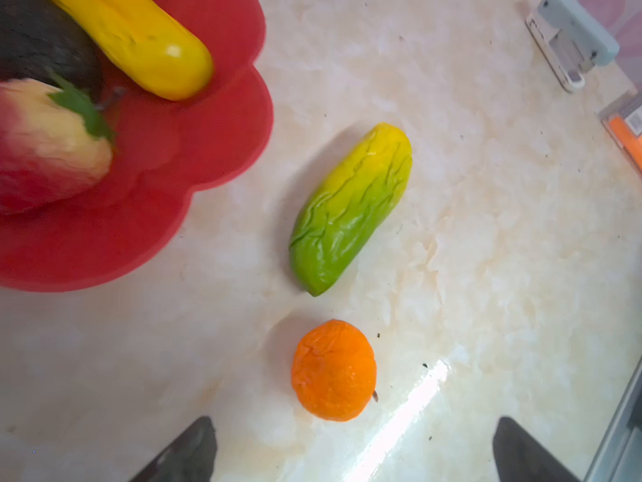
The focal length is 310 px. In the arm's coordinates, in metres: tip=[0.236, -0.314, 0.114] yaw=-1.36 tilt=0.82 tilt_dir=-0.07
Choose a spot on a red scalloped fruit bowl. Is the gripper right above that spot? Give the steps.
Red scalloped fruit bowl: at (68, 246)
Spot straight below the gripper: (307, 406)
Gap right in the picture ≈ -0.122 m
Gap up in the picture ≈ 0.073 m
Picture right, in the arm's axes = (cos(yaw), sin(yaw)) = (cos(-1.36), sin(-1.36)) = (0.209, -0.978)
Picture up, in the arm's axes = (-sin(yaw), cos(yaw)) = (0.978, 0.209)
Move = gap right · picture right + gap up · picture up = -0.122 · (0.209, -0.978) + 0.073 · (0.978, 0.209) = (0.046, 0.135) m
New position = tip + move = (0.236, -0.314) + (0.046, 0.135) = (0.282, -0.179) m
Distance to move = √(0.046² + 0.135²) = 0.143 m
Lined up (within 0.02 m)? 0.143 ≥ 0.02, so no
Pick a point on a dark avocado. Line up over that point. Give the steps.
Dark avocado: at (7, 27)
Spot straight below the gripper: (307, 406)
Gap right in the picture ≈ -0.162 m
Gap up in the picture ≈ 0.172 m
Picture right, in the arm's axes = (cos(yaw), sin(yaw)) = (cos(-1.36), sin(-1.36)) = (0.209, -0.978)
Picture up, in the arm's axes = (-sin(yaw), cos(yaw)) = (0.978, 0.209)
Move = gap right · picture right + gap up · picture up = -0.162 · (0.209, -0.978) + 0.172 · (0.978, 0.209) = (0.134, 0.194) m
New position = tip + move = (0.236, -0.314) + (0.134, 0.194) = (0.370, -0.120) m
Distance to move = √(0.134² + 0.194²) = 0.236 m
Lined up before the move (within 0.02 m)? 0.236 ≥ 0.02, so no
